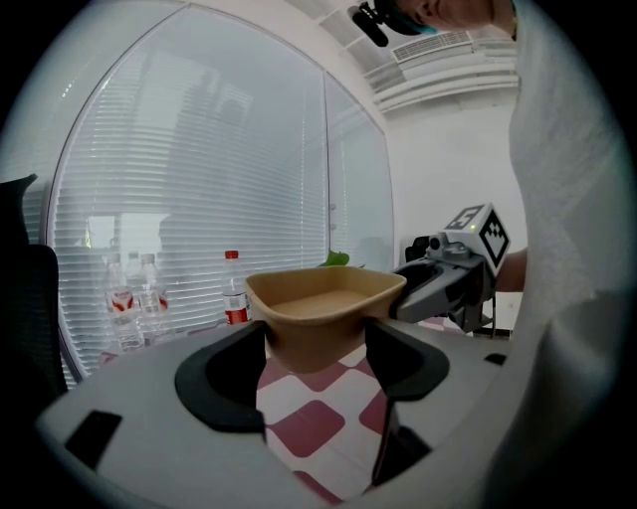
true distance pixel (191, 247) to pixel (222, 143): 0.360 m
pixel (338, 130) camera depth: 0.821 m
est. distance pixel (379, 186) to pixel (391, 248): 0.624 m
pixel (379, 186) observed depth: 1.225 m
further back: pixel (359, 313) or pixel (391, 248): Pixel (391, 248)
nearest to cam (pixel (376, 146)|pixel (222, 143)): Pixel (222, 143)
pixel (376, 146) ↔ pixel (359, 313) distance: 1.655 m
